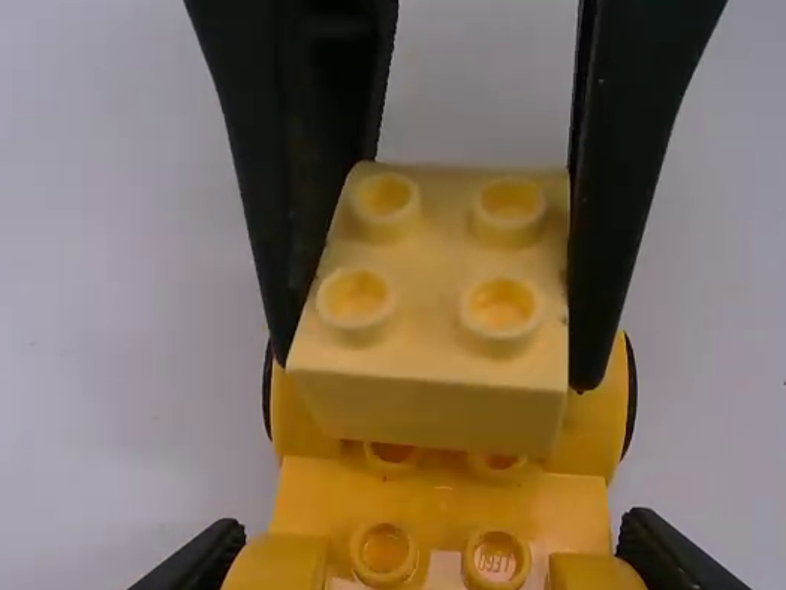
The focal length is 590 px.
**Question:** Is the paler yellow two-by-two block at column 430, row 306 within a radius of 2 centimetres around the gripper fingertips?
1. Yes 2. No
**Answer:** 2

